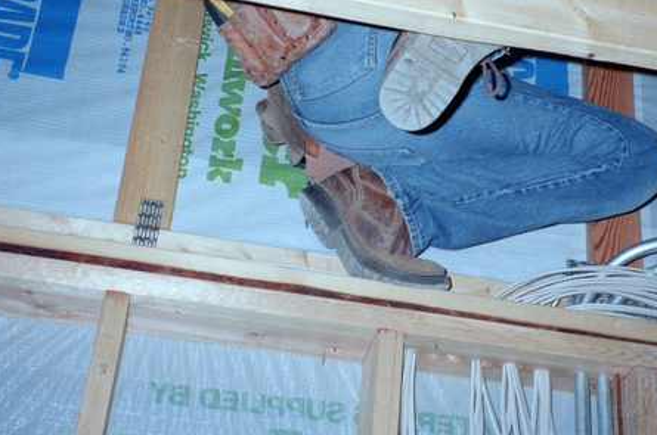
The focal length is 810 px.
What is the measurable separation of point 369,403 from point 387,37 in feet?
2.30

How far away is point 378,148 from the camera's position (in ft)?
5.43

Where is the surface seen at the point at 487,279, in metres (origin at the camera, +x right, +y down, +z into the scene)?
(0.37, 0.14, 1.87)

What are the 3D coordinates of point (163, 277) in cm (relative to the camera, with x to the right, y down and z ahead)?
(-32, 12, 163)

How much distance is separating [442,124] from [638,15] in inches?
19.6

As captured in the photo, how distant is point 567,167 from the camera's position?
1.71m

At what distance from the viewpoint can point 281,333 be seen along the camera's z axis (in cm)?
171

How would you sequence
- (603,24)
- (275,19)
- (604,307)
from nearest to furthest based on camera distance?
(603,24)
(275,19)
(604,307)

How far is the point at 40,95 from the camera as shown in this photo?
1.93 metres

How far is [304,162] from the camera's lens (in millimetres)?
1938

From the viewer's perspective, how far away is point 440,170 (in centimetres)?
174

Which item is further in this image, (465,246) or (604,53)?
(465,246)

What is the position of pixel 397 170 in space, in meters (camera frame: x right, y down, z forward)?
(0.15, -0.10, 1.74)

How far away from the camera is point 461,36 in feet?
3.85

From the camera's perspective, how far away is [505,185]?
1733 mm

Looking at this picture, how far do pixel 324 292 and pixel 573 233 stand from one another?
0.71m

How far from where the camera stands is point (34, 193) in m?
1.84

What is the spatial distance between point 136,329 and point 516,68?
1157mm

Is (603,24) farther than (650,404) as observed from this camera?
No

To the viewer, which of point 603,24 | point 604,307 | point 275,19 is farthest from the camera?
point 604,307

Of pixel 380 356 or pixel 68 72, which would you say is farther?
pixel 68 72

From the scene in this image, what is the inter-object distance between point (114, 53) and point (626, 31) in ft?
4.17

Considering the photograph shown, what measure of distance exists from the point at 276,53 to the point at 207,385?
711 millimetres
